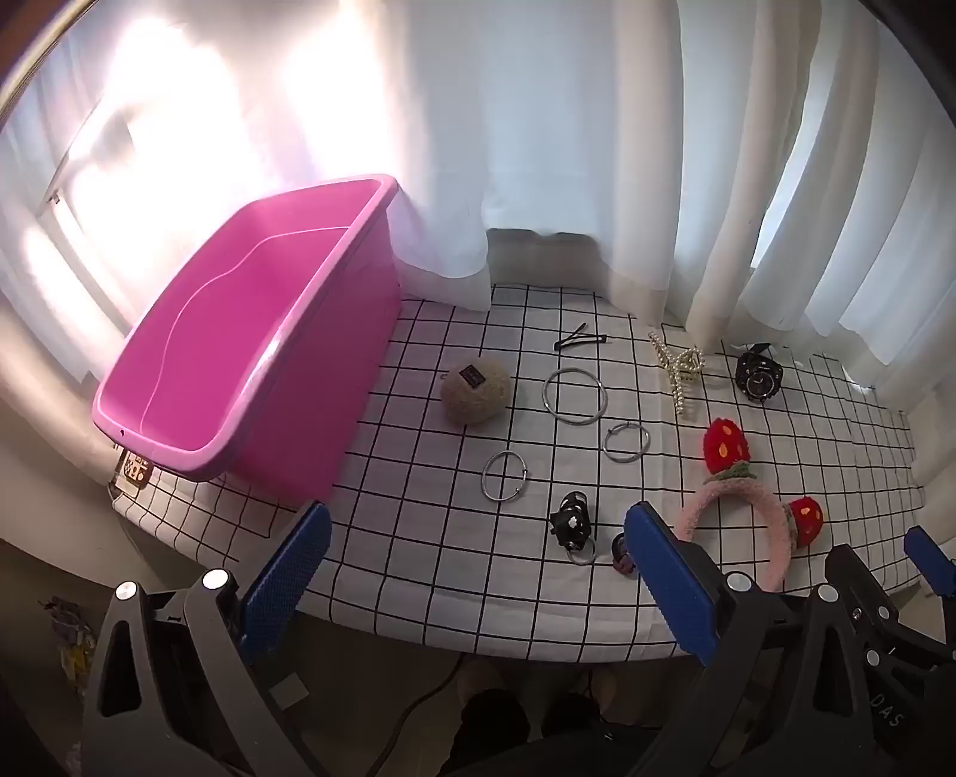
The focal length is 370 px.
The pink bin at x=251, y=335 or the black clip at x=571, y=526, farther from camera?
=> The pink bin.
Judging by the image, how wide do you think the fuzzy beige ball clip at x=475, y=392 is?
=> 77 millimetres.
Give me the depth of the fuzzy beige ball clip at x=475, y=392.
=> 361 millimetres.
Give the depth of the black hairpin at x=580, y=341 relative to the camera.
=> 435 millimetres.
